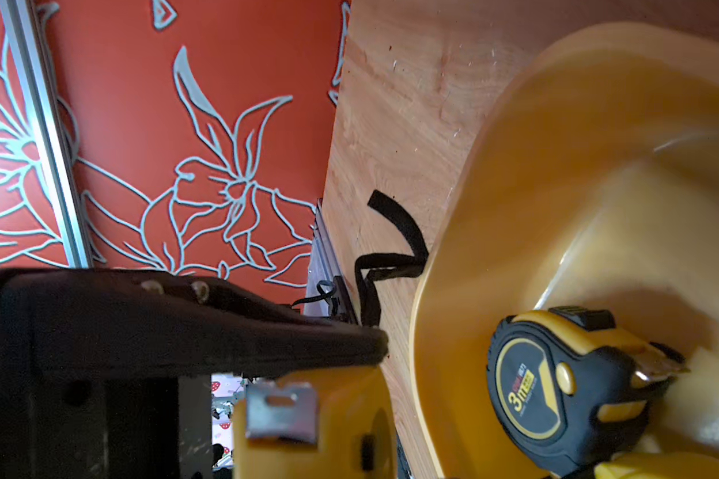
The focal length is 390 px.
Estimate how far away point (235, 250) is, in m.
0.772
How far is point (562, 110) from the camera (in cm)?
13.3
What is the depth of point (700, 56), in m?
0.080
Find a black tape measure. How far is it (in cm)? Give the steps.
Pixel: (577, 376)
Edges: (525, 453), (610, 312)
Apparent size = sqrt((610 - 525)^2 + (453 - 312)^2) = 165 px
Real size ≈ 6.3 cm
Distance = focal length * real size / apparent size = 390 * 6.3 / 165 = 14.9 cm
